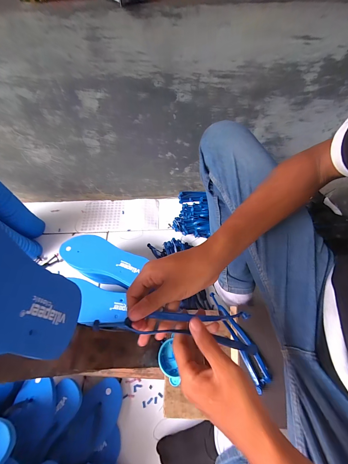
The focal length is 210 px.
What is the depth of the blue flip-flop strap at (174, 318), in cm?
27.3
